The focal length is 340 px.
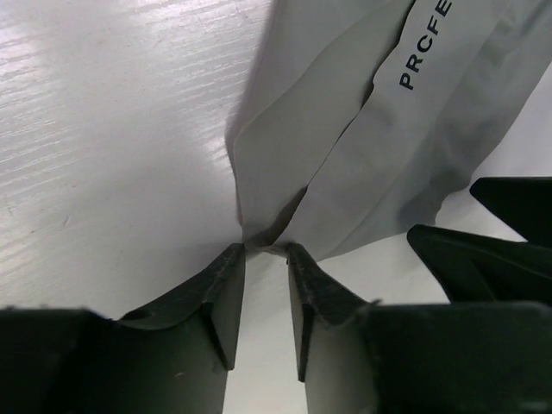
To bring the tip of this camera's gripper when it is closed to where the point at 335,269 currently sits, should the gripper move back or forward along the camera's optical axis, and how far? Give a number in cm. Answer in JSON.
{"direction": "forward", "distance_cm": 3.8}

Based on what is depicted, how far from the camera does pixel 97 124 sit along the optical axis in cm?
10.8

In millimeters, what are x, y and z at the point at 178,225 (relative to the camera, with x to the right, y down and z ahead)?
(-40, 5, 135)

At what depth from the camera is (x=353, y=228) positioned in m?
0.170

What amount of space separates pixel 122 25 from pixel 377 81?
100 mm

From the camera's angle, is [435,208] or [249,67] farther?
[435,208]

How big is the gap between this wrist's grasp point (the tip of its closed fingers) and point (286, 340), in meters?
0.073

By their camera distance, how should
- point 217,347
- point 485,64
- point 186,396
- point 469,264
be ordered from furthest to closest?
point 485,64 → point 469,264 → point 217,347 → point 186,396

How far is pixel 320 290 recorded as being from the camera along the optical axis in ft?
0.295

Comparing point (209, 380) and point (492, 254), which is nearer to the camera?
point (209, 380)

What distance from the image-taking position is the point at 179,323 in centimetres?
6.2

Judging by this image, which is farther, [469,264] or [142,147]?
[469,264]

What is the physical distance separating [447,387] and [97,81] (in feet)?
0.381

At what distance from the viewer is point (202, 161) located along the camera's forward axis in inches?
5.07

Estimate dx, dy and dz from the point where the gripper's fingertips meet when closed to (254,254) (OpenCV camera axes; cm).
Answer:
(-0.6, 0.3, 0.8)

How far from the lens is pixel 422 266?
225 millimetres

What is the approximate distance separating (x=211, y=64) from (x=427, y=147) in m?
0.118

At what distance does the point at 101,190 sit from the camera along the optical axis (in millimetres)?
117

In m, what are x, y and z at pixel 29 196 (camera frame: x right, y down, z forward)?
(-0.080, -0.005, 0.107)

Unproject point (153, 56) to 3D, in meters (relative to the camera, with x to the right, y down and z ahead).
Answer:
(-0.040, -0.050, 0.107)

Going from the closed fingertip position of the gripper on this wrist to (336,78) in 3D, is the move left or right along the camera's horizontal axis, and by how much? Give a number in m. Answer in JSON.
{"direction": "right", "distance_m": 0.030}

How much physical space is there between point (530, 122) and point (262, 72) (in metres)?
0.191

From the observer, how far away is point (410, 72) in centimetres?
14.9

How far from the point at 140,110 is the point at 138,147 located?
1.2 cm

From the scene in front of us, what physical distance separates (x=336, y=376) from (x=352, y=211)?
0.119 metres

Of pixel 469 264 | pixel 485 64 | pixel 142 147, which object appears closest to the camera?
pixel 142 147

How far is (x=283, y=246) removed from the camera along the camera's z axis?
0.515ft
